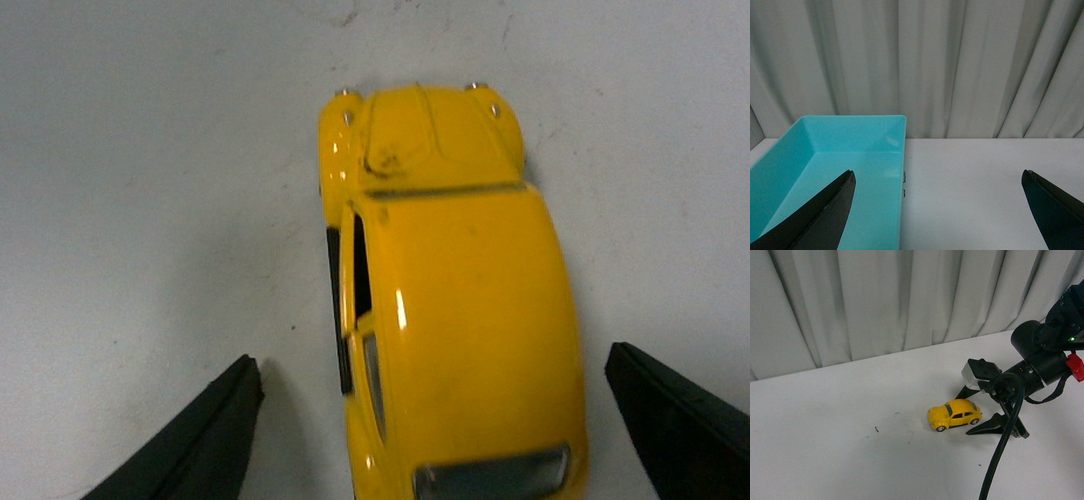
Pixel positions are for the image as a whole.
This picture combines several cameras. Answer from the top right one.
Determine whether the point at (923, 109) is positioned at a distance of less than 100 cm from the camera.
Yes.
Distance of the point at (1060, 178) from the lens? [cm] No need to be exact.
Roughly 46 cm.
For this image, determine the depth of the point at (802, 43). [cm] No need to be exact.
Roughly 41 cm.
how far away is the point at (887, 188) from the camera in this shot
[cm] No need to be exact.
Roughly 42 cm.
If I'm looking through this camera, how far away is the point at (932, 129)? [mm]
Roughly 560 mm.
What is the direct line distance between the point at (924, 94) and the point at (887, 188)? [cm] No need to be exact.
Roughly 23 cm.
